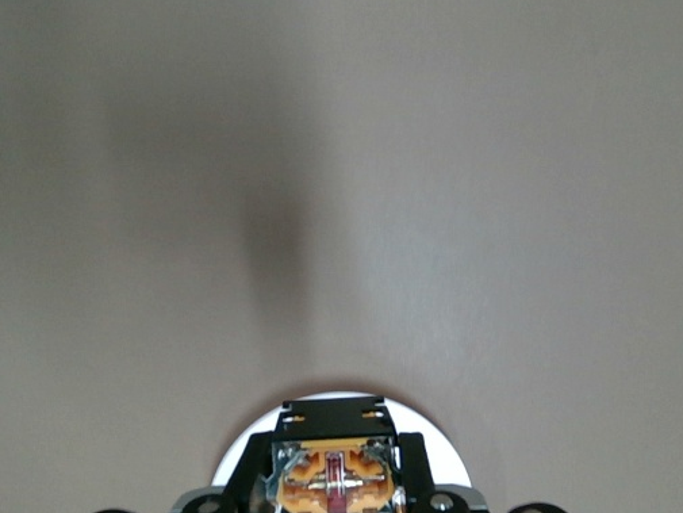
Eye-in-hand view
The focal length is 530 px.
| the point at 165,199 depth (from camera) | 36 centimetres |
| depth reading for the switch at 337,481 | 14 centimetres |
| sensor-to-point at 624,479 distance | 37 centimetres |
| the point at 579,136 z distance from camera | 35 centimetres |
